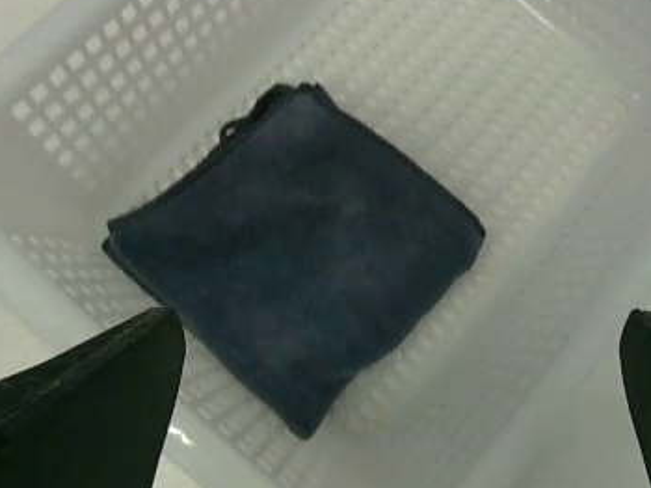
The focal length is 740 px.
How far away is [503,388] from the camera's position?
0.312 meters

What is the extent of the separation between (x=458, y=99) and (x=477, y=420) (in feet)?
0.640

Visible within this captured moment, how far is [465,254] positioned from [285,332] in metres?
0.098

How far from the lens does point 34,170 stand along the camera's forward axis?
339 millimetres

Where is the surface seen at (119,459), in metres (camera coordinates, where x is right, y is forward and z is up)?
(-0.033, 0.124, -0.035)

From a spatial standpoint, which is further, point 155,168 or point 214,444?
point 155,168

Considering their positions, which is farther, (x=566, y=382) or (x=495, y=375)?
(x=495, y=375)

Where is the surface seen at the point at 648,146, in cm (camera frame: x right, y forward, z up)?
(17.7, 38.4, 5.3)

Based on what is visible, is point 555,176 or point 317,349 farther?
point 555,176

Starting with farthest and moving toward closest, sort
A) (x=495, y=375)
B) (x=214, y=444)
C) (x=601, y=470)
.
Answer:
1. (x=601, y=470)
2. (x=495, y=375)
3. (x=214, y=444)

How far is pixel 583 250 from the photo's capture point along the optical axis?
35.4 centimetres

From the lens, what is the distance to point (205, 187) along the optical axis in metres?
0.368

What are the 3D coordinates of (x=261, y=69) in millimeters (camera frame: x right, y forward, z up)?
(-36, 419, 99)

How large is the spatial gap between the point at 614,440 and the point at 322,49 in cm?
27.2

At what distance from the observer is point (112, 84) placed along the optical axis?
35.1cm

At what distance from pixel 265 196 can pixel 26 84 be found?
12.1 cm

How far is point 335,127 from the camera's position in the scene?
373 millimetres

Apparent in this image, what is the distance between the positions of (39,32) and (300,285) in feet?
0.532

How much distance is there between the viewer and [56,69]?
0.320 metres

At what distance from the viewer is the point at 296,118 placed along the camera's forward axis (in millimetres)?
379

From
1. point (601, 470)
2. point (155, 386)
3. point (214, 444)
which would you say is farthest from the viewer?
point (601, 470)

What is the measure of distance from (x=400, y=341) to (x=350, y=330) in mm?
27

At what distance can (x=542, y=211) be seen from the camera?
40.7 cm
